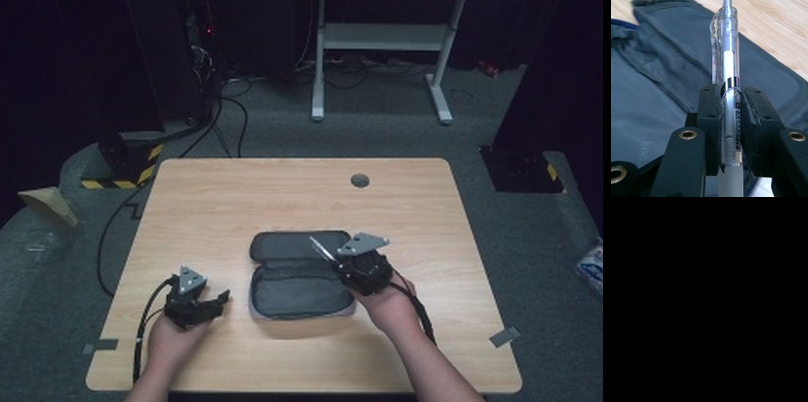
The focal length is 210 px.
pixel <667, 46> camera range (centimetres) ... 20.4
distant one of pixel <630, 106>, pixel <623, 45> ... pixel <623, 45>
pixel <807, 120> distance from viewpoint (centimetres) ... 18.0
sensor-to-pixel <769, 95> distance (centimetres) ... 18.8
